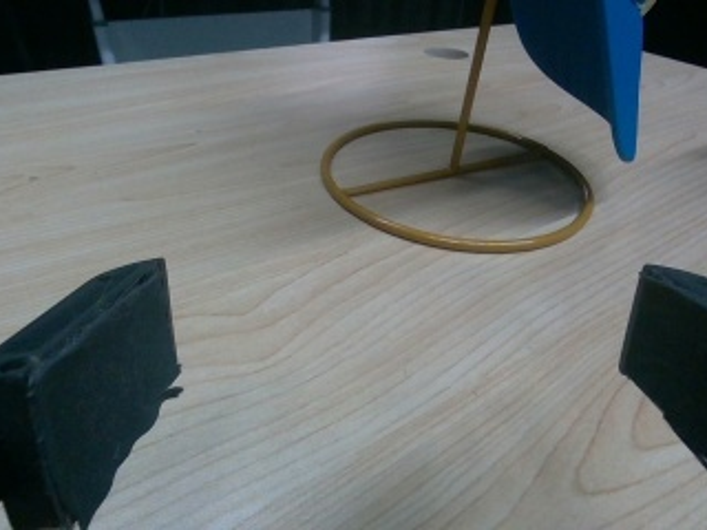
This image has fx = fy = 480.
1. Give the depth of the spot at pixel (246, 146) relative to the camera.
approximately 308 mm
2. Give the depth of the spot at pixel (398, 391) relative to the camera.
approximately 162 mm
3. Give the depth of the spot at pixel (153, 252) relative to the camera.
approximately 216 mm
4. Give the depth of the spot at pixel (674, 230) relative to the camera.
approximately 255 mm
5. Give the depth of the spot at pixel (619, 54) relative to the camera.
approximately 207 mm
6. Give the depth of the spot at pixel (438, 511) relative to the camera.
approximately 131 mm
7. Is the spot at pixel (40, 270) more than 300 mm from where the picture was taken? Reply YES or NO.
NO
